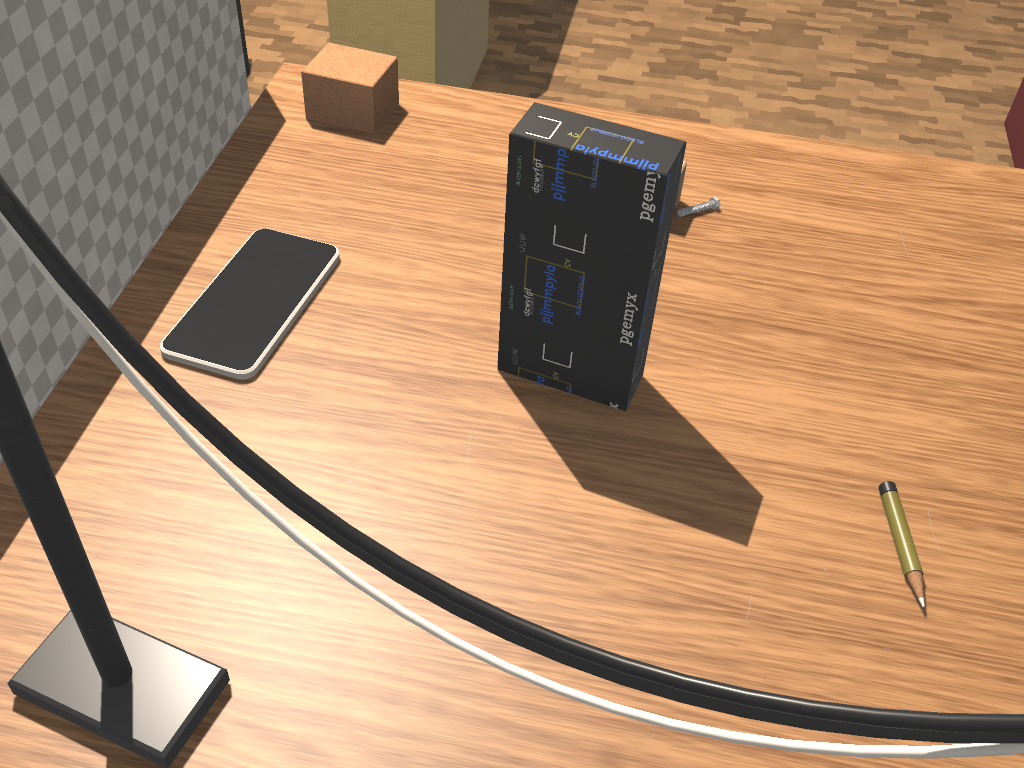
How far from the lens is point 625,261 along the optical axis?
2.048 ft

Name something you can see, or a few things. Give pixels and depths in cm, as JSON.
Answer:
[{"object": "box", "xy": [584, 251], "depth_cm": 63.1}, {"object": "pen", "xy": [902, 538], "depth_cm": 63.2}]

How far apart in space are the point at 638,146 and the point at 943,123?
204.5cm

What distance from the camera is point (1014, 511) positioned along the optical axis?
66.3cm

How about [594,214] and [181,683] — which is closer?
[181,683]

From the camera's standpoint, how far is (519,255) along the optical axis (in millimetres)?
653

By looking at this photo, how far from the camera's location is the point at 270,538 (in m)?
0.62

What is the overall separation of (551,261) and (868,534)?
0.25 m

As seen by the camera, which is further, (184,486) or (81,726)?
(184,486)

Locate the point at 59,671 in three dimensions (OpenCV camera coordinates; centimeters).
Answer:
(-22.8, 14.5, 54.2)

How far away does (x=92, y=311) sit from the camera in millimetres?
331

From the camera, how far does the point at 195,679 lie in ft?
1.78

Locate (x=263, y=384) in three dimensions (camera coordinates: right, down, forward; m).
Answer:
(-0.164, 0.000, 0.710)

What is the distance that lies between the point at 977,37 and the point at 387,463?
2.53 m

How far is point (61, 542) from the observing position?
0.45 m

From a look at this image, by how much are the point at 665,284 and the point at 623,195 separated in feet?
0.71

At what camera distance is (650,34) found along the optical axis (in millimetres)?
2608

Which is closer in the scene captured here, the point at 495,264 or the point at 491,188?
the point at 495,264
